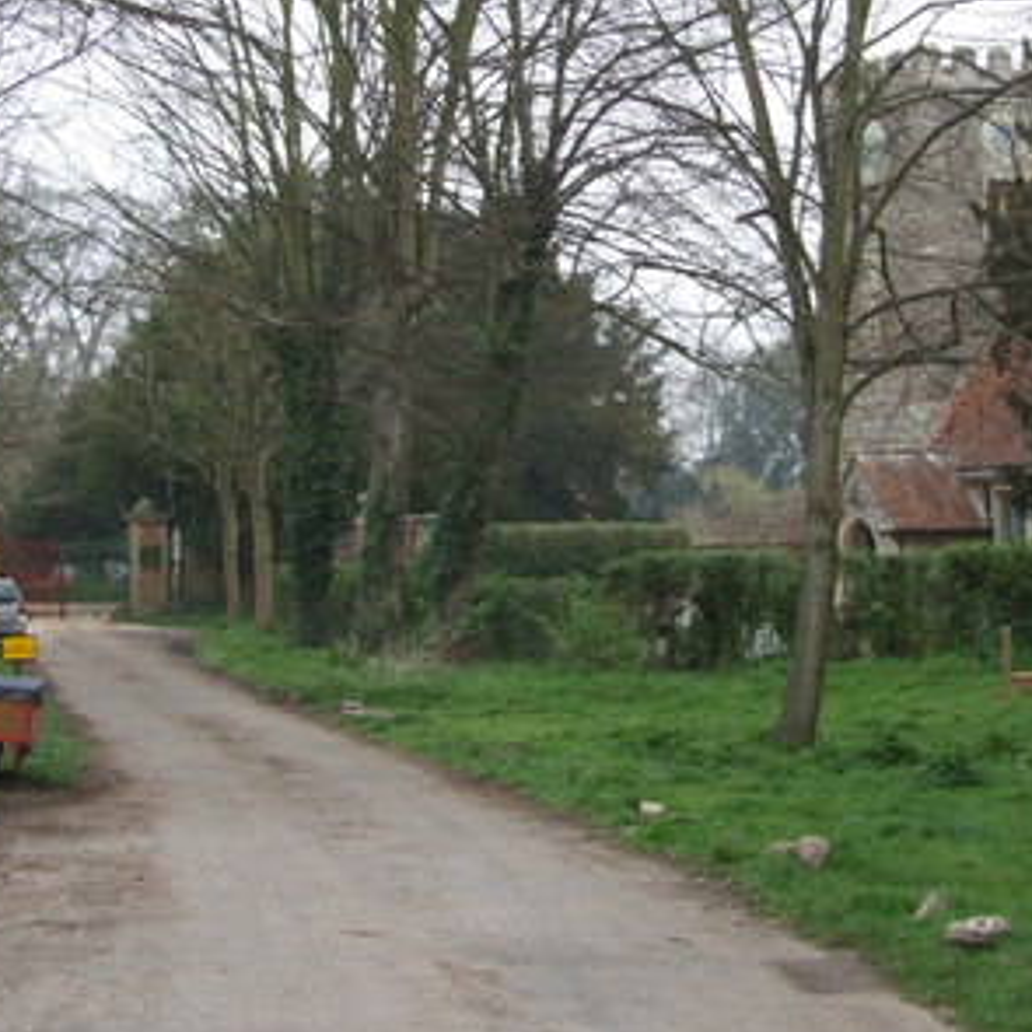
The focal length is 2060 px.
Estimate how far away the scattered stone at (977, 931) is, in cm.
1053.1
